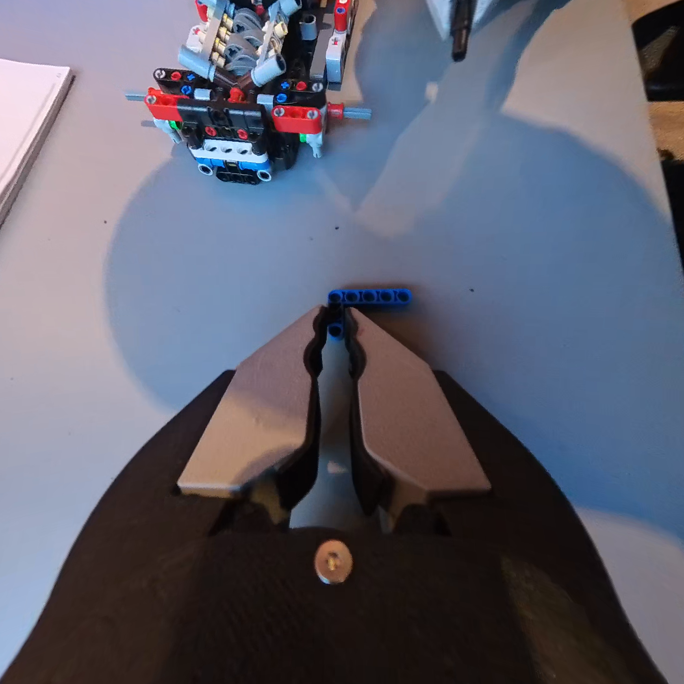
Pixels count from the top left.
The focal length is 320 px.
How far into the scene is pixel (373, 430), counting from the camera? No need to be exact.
Maybe 8 centimeters.
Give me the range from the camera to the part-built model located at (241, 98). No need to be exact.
Approximately 16 centimeters.
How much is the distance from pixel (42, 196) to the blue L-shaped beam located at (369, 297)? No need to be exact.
About 19 centimeters, straight-line.
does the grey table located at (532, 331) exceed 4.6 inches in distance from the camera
Yes.
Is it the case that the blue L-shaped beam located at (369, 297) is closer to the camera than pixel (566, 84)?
Yes.
